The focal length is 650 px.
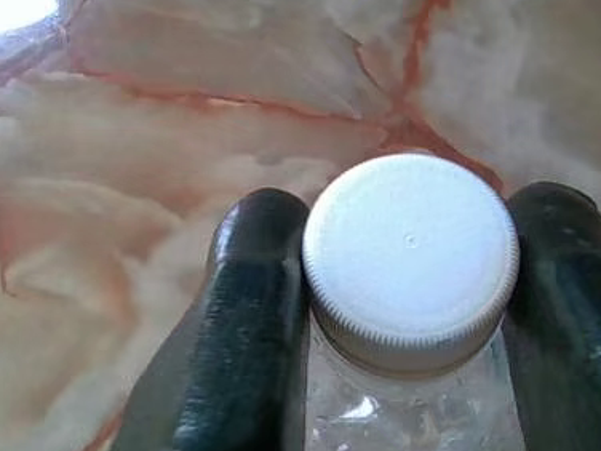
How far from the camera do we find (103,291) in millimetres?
230

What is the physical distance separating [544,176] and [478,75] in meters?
0.054

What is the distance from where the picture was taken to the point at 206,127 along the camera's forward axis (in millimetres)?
259

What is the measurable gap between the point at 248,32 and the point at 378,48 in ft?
0.187

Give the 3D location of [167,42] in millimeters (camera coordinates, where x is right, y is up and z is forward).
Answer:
(-57, 79, 279)

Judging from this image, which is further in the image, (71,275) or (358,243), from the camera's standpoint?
(71,275)

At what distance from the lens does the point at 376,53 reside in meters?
0.273

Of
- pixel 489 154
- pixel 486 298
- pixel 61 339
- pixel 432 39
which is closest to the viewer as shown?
pixel 486 298

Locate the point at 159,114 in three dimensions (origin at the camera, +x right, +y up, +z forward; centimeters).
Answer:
(-5.7, 4.5, 26.3)

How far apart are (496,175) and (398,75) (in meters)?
0.061

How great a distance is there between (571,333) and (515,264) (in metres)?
0.018

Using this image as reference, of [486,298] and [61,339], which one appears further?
[61,339]

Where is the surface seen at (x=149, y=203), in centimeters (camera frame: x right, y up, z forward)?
(-5.6, 0.8, 24.5)

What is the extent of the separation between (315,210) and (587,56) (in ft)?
0.748

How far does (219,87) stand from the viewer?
268mm

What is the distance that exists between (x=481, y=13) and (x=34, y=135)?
198mm

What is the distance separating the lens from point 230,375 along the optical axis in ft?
0.208

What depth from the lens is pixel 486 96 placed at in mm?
262

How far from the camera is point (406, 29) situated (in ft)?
0.914

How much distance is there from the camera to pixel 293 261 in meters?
0.086

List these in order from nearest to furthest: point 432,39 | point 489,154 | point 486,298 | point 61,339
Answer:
point 486,298
point 61,339
point 489,154
point 432,39

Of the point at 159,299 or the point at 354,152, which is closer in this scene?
the point at 159,299

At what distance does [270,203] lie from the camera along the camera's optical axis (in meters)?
0.100
